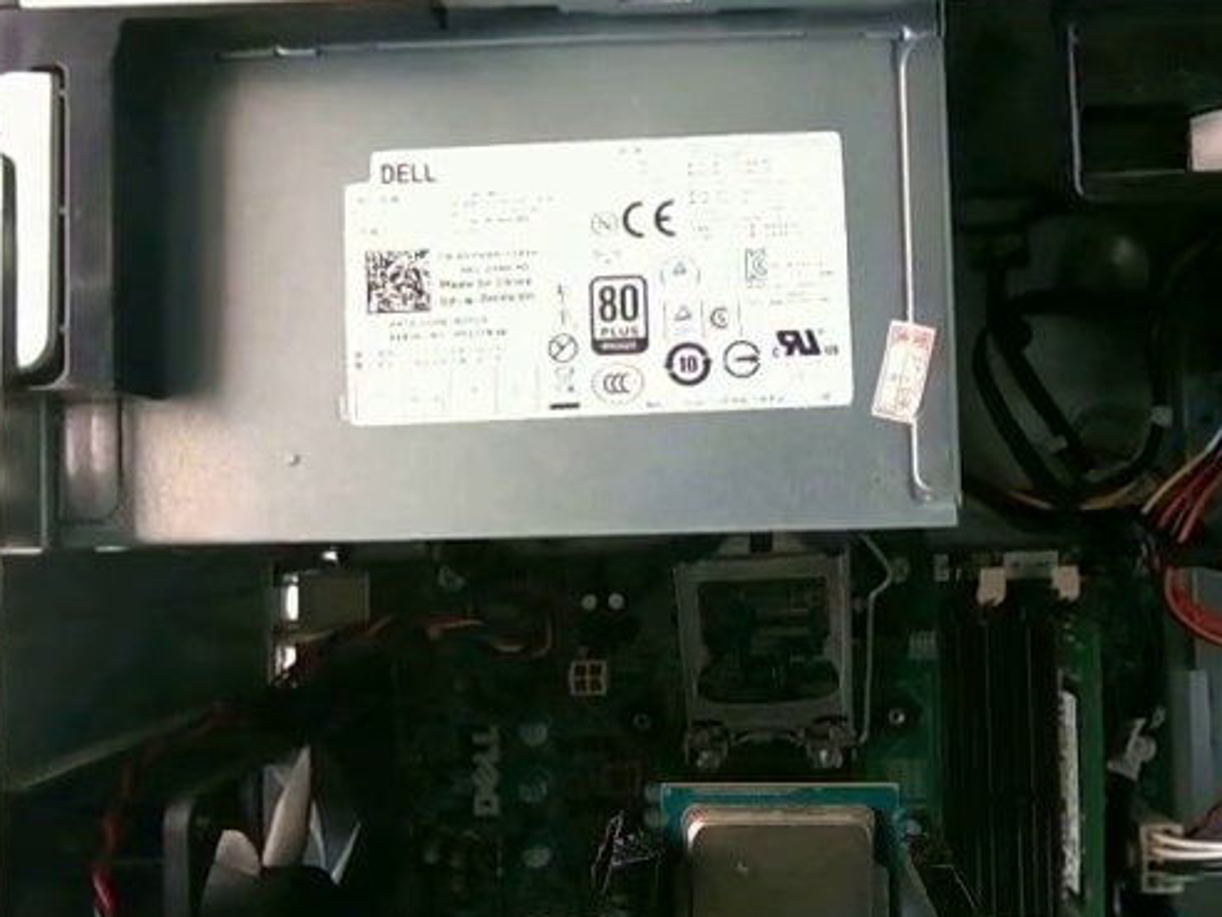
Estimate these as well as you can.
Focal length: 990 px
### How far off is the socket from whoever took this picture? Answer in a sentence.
The photo places the socket at a depth of 29.2 cm.

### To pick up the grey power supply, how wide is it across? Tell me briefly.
The width of the grey power supply is 7.9 cm.

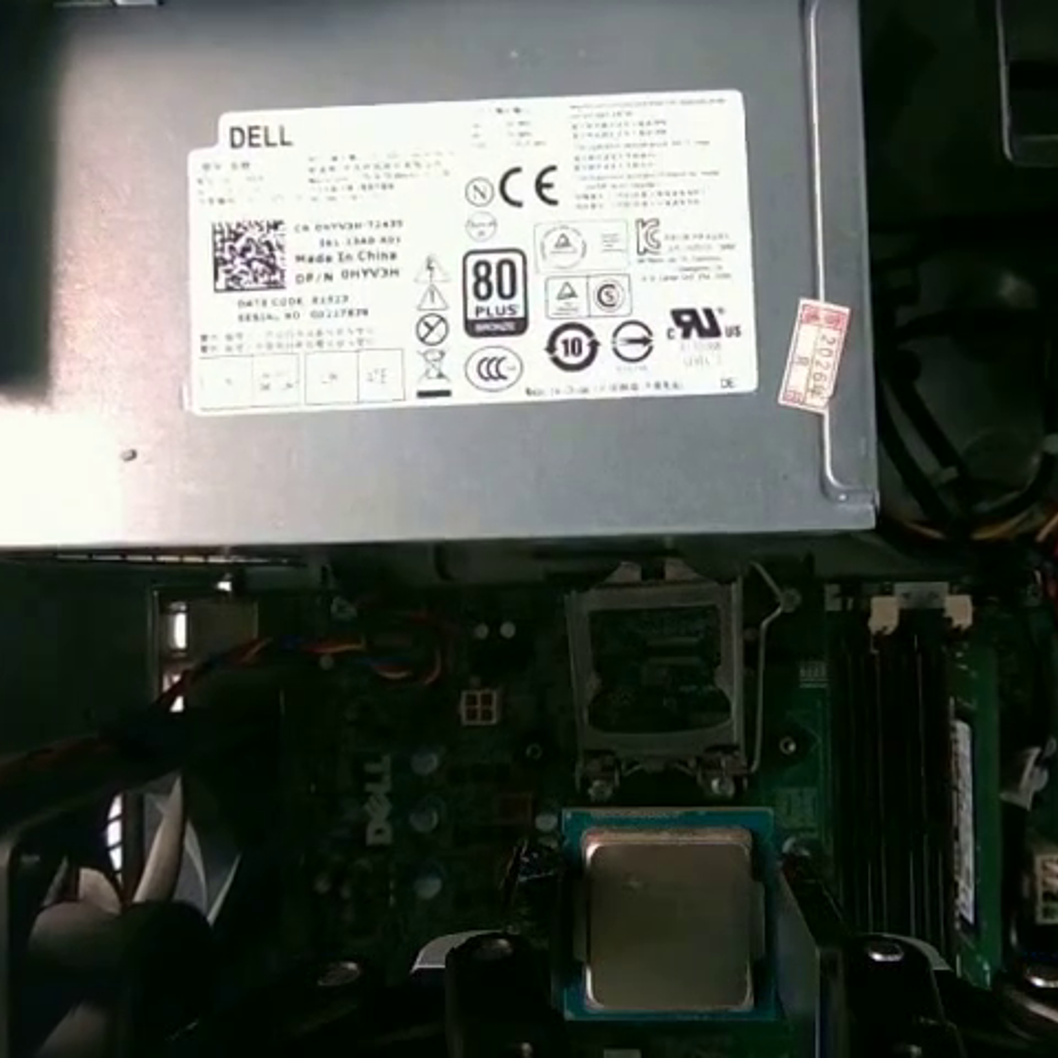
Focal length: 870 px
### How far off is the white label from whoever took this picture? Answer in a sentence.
The photo places the white label at a depth of 12.0 cm.

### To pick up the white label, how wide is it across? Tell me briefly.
The width of the white label is 4.2 cm.

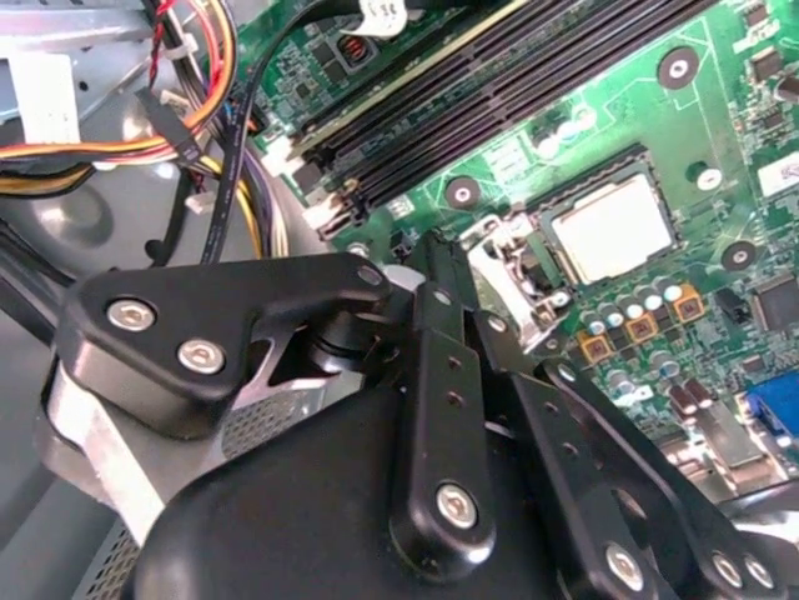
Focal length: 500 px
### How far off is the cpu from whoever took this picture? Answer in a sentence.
The photo places the cpu at a depth of 17.2 cm.

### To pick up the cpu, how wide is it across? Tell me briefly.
The width of the cpu is 3.4 cm.

